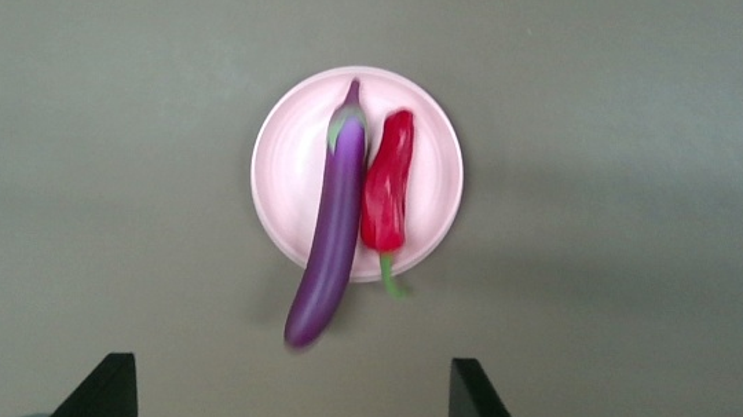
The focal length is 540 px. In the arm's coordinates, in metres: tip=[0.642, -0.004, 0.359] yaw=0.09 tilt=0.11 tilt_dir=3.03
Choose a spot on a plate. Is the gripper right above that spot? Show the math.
Plate: at (291, 161)
Spot straight below the gripper: (354, 234)
Gap right in the image ≈ -0.065 m
Gap up in the image ≈ 0.064 m
Image right, in the arm's axes = (cos(yaw), sin(yaw)) = (cos(0.09), sin(0.09)) = (0.996, 0.090)
Image up, in the arm's axes = (-sin(yaw), cos(yaw)) = (-0.090, 0.996)
Move = gap right × image right + gap up × image up = -0.065 × (0.996, 0.090) + 0.064 × (-0.090, 0.996) = (-0.071, 0.058) m
Goal = tip + move = (0.642, -0.004) + (-0.071, 0.058) = (0.571, 0.054) m
Distance to move = √((-0.071)² + 0.058²) = 0.092 m
Lined up (within 0.02 m)? 0.092 ≥ 0.02, so no
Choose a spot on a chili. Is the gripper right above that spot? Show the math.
Chili: at (387, 189)
Spot straight below the gripper: (354, 234)
Gap right in the image ≈ 0.029 m
Gap up in the image ≈ 0.039 m
Image right, in the arm's axes = (cos(yaw), sin(yaw)) = (cos(0.09), sin(0.09)) = (0.996, 0.090)
Image up, in the arm's axes = (-sin(yaw), cos(yaw)) = (-0.090, 0.996)
Move = gap right × image right + gap up × image up = 0.029 × (0.996, 0.090) + 0.039 × (-0.090, 0.996) = (0.025, 0.041) m
Goal = tip + move = (0.642, -0.004) + (0.025, 0.041) = (0.667, 0.037) m
Distance to move = √(0.025² + 0.041²) = 0.048 m
Lined up (within 0.02 m)? 0.048 ≥ 0.02, so no
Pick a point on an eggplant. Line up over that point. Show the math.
Eggplant: at (335, 223)
Spot straight below the gripper: (354, 234)
Gap right in the image ≈ -0.017 m
Gap up in the image ≈ 0.010 m
Image right, in the arm's axes = (cos(yaw), sin(yaw)) = (cos(0.09), sin(0.09)) = (0.996, 0.090)
Image up, in the arm's axes = (-sin(yaw), cos(yaw)) = (-0.090, 0.996)
Move = gap right × image right + gap up × image up = -0.017 × (0.996, 0.090) + 0.010 × (-0.090, 0.996) = (-0.018, 0.008) m
Goal = tip + move = (0.642, -0.004) + (-0.018, 0.008) = (0.624, 0.004) m
Distance to move = √((-0.018)² + 0.008²) = 0.01970 m
Lined up to begin with (within 0.02 m)? 0.01970 < 0.02, so yes
